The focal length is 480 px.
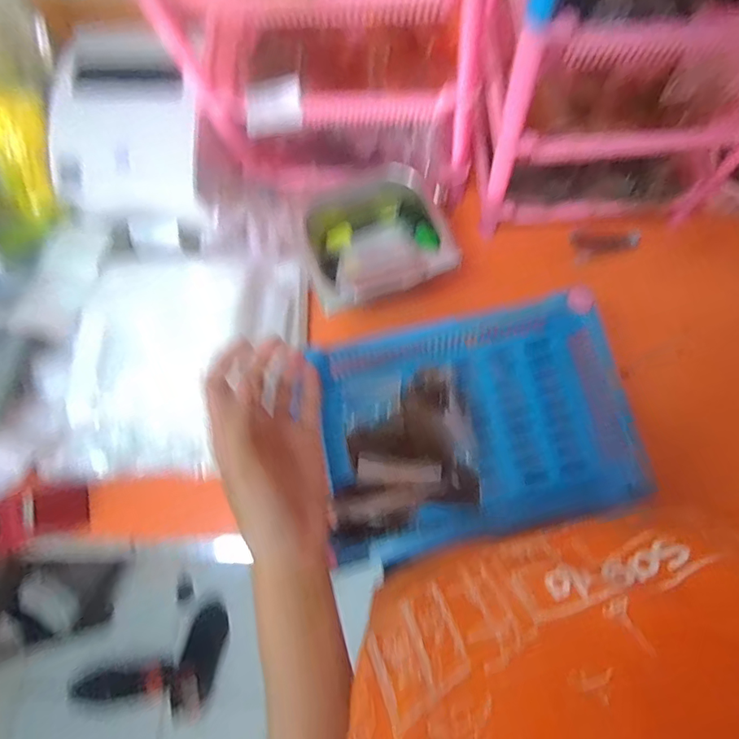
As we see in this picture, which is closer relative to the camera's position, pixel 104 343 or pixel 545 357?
pixel 545 357

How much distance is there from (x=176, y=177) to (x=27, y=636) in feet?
4.659

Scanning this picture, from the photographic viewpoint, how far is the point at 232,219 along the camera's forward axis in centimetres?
61.8

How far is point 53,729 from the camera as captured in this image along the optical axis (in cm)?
141.4

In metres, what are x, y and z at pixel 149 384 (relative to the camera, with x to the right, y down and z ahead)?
(-0.275, 0.017, 0.655)

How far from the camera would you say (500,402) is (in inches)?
19.13

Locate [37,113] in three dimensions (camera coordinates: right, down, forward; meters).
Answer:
(-0.399, -0.314, 0.620)

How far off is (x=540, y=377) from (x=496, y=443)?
80 mm

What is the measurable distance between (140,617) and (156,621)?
48mm

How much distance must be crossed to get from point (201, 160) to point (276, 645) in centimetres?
51.2

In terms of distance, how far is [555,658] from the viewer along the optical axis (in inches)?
9.27

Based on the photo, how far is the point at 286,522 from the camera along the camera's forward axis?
0.308 metres

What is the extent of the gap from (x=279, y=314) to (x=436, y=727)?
0.492 metres

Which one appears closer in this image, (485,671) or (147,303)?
(485,671)

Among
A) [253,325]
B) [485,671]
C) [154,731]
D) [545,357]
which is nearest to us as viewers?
[485,671]

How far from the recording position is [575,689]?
222 millimetres

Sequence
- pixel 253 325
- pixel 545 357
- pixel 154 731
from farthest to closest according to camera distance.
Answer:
pixel 154 731
pixel 253 325
pixel 545 357

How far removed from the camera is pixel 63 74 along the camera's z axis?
0.581m

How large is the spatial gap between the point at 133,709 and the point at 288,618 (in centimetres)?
148.6

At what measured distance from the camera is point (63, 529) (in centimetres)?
62.5

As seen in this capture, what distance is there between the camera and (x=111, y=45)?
1.895 ft

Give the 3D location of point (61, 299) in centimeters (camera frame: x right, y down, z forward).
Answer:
(-36.6, -8.7, 62.6)

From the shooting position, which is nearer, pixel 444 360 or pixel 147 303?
pixel 444 360
